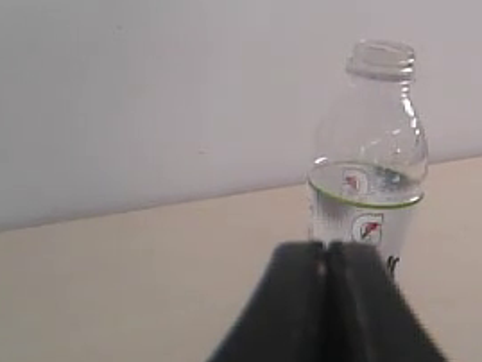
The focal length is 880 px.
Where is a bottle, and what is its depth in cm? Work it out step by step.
Position in the image: (370, 167)
Edge pixels: (315, 145), (427, 164)
Span in pixels = √((427 − 315)² + (164 − 145)²) = 114 px
Actual span ≈ 6.8 cm
Depth = focal length × actual span / span in pixels = 880 × 6.8 / 114 = 52.5 cm
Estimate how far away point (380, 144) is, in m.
0.503
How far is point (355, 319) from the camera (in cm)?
9.4
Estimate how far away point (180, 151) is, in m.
0.780
